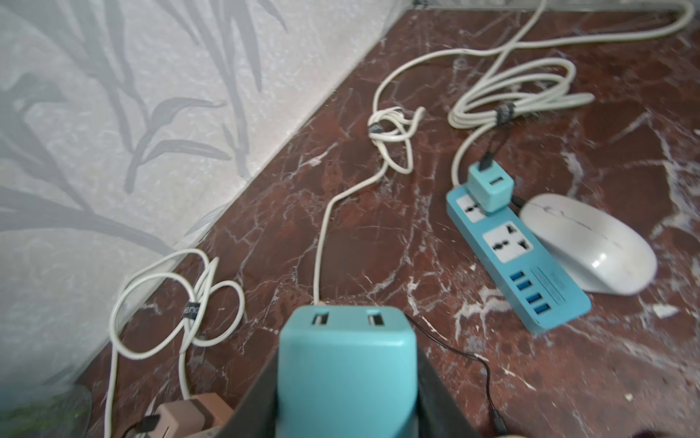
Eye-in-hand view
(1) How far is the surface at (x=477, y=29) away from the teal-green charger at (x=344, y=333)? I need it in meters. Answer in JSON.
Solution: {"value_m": 0.600}
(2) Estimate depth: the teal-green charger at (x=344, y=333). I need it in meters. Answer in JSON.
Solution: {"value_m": 0.070}
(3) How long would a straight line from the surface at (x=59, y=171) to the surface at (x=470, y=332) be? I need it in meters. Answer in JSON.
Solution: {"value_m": 0.566}
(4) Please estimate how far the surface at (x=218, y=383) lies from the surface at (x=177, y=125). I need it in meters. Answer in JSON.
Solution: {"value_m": 0.381}
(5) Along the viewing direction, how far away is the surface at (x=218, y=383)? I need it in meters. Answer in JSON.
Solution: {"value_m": 0.330}
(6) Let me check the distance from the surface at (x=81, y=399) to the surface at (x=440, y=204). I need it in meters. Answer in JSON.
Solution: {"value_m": 0.614}
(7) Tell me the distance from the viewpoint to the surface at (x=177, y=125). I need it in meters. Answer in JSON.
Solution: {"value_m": 0.415}
